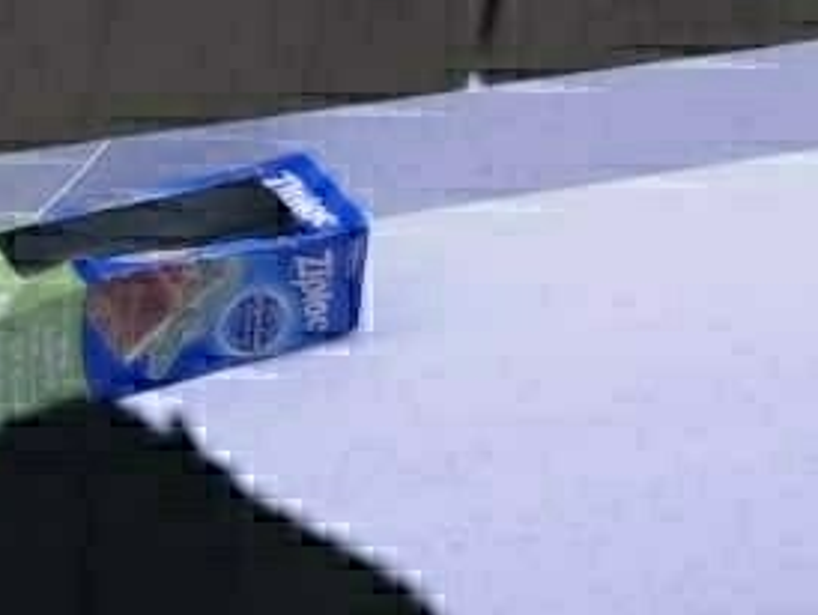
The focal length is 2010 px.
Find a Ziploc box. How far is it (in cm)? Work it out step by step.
Position in the image: (67, 314)
Opposite edges: (127, 200), (171, 380)
Size in pixels = √((171 - 127)² + (380 - 200)²) = 185 px
Real size ≈ 7.3 cm
Distance from the camera = focal length × real size / size in pixels = 2010 × 7.3 / 185 = 79.3 cm
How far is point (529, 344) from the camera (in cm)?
84.4
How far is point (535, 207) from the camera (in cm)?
91.1
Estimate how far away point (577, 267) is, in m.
0.885
